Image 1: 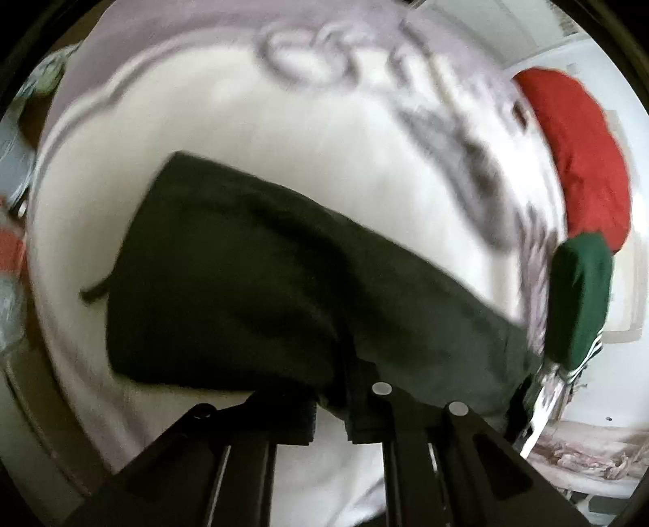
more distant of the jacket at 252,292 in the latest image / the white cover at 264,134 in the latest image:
The white cover.
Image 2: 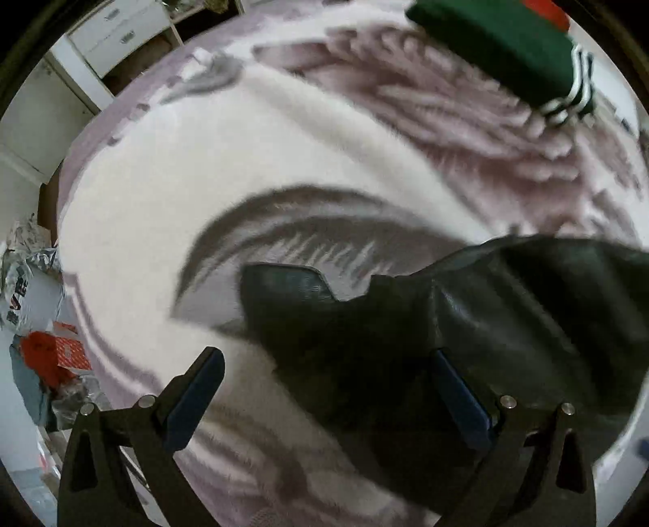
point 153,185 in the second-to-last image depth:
4.3 inches.
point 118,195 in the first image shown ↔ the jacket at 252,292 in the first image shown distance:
3.8 inches.
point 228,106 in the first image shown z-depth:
5.0 inches.
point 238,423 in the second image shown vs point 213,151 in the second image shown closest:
Point 238,423 in the second image shown.
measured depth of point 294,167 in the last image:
8.0 inches.
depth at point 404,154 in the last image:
8.0 inches.
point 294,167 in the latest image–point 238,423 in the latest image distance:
8.6 inches.
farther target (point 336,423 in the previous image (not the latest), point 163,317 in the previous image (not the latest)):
Point 336,423 in the previous image (not the latest).
